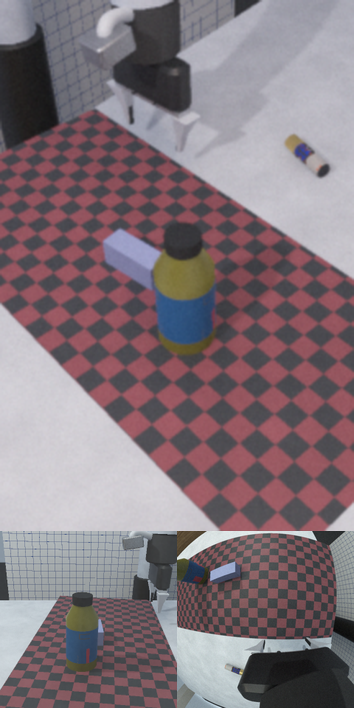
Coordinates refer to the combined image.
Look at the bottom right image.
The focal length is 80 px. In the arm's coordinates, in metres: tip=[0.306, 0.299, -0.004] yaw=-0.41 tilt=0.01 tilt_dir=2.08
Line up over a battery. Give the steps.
Battery: pixel (234, 669)
Spot straight below the gripper: (283, 634)
Offset right in the picture ~ -0.132 m
Offset up in the picture ~ -0.099 m
Picture right, in the arm's axes = (cos(yaw), sin(yaw)) = (cos(-0.41), sin(-0.41)) = (0.917, -0.399)
Picture up, in the arm's axes = (-sin(yaw), cos(yaw)) = (0.399, 0.917)
Move = offset right * picture right + offset up * picture up = -0.132 * (0.917, -0.399) + (-0.099) * (0.399, 0.917) = (-0.161, -0.038) m
Goal = tip + move = (0.306, 0.299) + (-0.161, -0.038) = (0.145, 0.261) m
Length of the move = sqrt((-0.161)**2 + (-0.038)**2) = 0.165 m
Lined up to begin with (within 0.02 m)? 0.165 >= 0.02, so no
